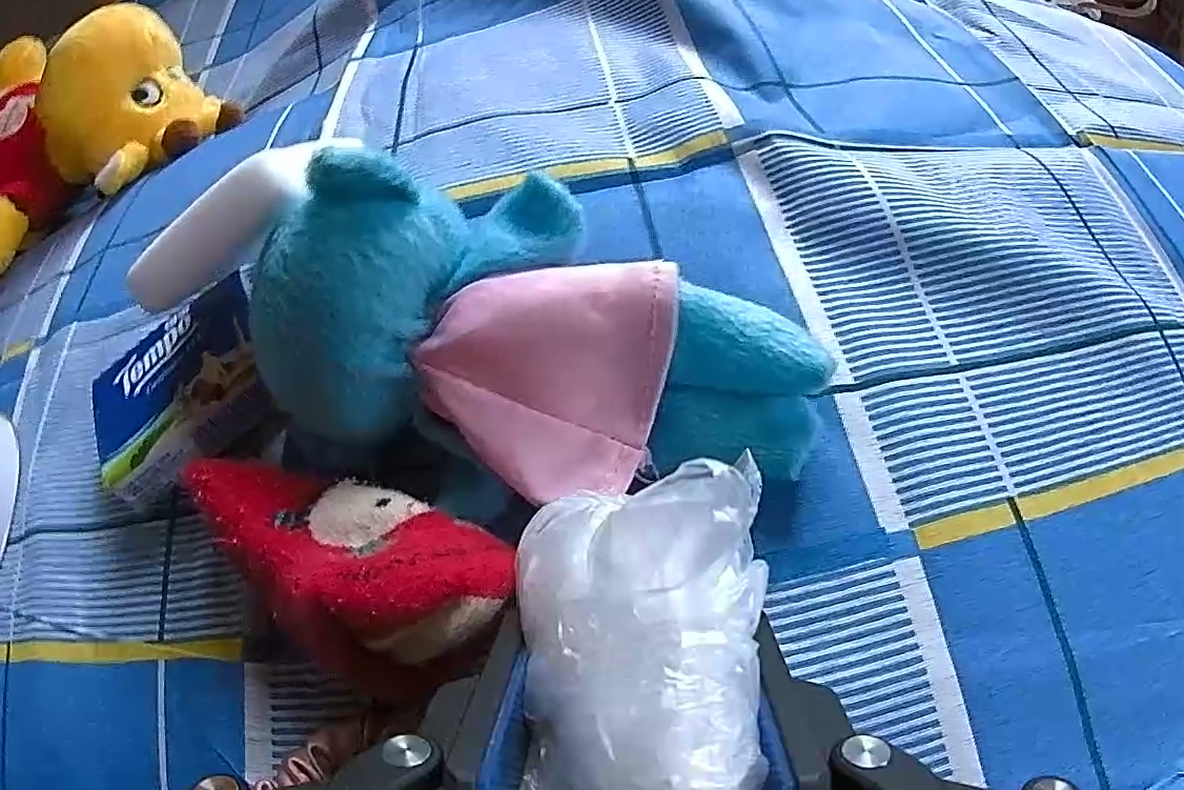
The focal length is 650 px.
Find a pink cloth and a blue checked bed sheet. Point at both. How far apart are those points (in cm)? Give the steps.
Pink cloth: pixel (545, 369), depth ≈ 14.4 cm
Blue checked bed sheet: pixel (1129, 517), depth ≈ 14.7 cm
Offset in the image plane ≈ 16.8 cm
Depth offset = 14.7 - 14.4 = 0.3 cm
Distance = √(offset in the image plane² + depth offset²) = √(16.8² + 0.3²) = 16.8 cm
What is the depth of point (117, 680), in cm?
14.4
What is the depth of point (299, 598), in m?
0.12
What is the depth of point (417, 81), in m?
0.26
